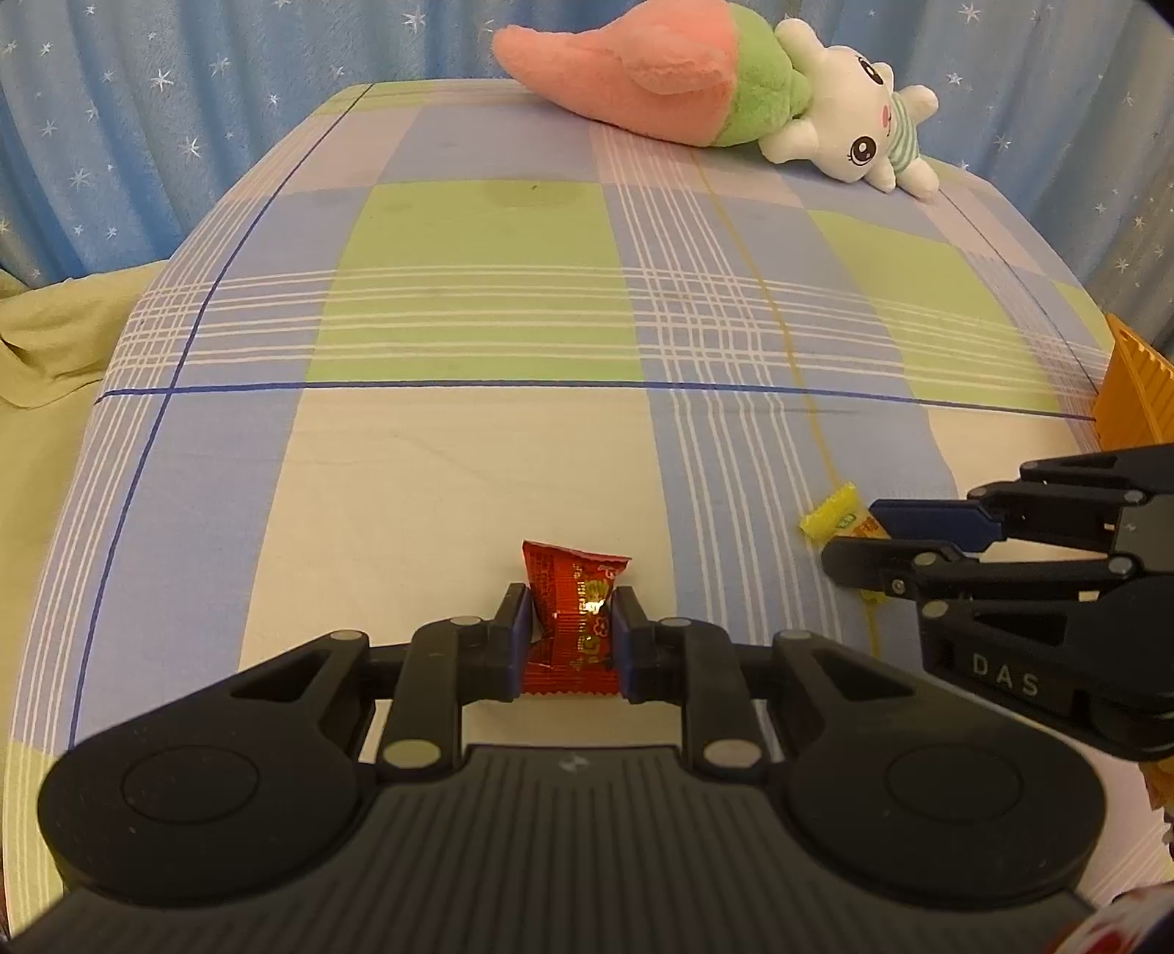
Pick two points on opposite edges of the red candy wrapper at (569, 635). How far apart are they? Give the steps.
Actual size ≈ 4.2 cm
Edge pixels: (565, 692), (576, 550)
Size in the image = √((576 - 565)² + (692 - 550)²) = 142 px
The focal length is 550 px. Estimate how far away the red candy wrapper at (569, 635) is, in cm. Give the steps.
Depth = focal length × actual size / size in the image = 550 × 4.2 / 142 = 16.3 cm
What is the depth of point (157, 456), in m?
0.19
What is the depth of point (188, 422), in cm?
20.4
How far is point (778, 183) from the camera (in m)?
0.35
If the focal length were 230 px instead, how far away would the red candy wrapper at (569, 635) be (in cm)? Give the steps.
Depth = focal length × actual size / size in the image = 230 × 4.2 / 142 = 6.8 cm
